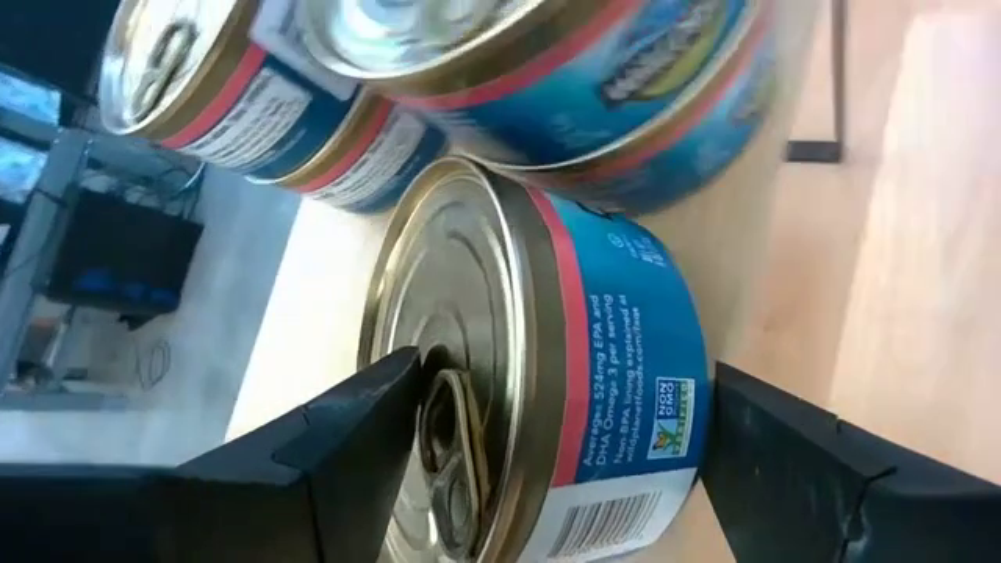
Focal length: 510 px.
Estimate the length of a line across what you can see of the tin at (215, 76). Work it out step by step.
Physical span ≈ 8.0 cm
Edges: (108, 42), (344, 117)
Apparent span = √((344 - 108)² + (117 - 42)²) = 248 px
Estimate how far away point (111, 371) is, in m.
2.349
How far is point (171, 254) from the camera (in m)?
2.205
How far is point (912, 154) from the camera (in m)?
0.225
